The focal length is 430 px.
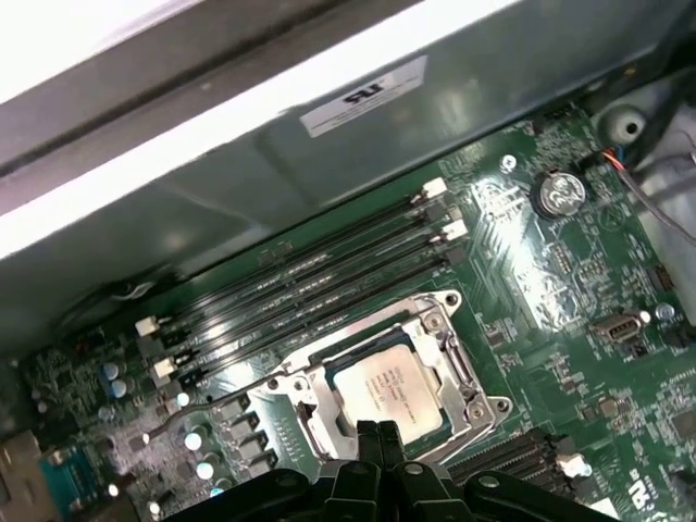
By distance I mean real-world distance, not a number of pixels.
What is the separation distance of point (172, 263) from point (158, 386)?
0.06 meters

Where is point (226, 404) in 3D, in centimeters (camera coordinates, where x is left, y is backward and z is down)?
(5.7, -20.3, 6.5)

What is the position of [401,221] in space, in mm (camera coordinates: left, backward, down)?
(-26, -202, -21)

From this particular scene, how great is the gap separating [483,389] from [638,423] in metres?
0.07

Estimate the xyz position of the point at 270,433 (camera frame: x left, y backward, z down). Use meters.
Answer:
(0.037, -0.207, 0.080)

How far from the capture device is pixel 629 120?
0.21 metres

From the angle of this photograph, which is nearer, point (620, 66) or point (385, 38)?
point (385, 38)

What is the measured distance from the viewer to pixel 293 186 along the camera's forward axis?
0.15m

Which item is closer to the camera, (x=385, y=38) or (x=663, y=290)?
(x=385, y=38)

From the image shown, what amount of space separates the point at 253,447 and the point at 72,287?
4.18 inches

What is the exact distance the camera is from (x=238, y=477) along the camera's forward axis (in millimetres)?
207

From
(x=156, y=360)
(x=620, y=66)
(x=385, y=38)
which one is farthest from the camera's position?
(x=156, y=360)

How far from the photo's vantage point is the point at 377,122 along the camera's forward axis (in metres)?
0.12

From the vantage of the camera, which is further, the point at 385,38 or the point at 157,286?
the point at 157,286

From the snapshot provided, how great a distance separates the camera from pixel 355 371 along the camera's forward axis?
19.7cm

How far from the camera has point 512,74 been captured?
0.449 feet

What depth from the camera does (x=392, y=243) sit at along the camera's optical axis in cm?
20.2

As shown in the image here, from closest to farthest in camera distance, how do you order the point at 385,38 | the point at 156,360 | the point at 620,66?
the point at 385,38, the point at 620,66, the point at 156,360

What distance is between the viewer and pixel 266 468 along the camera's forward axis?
0.657 feet

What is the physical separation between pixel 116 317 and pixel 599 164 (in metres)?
0.24

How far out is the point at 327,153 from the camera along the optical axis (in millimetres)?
129

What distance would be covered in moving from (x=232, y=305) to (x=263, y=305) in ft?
0.05

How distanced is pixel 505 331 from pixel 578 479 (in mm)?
69
